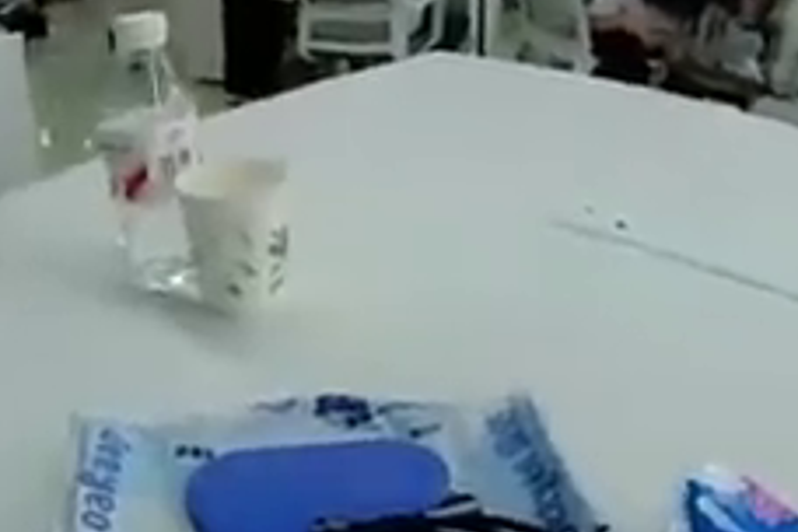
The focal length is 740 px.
To grasp the paper cup at [229, 201], the gripper must open about 5.7 cm.
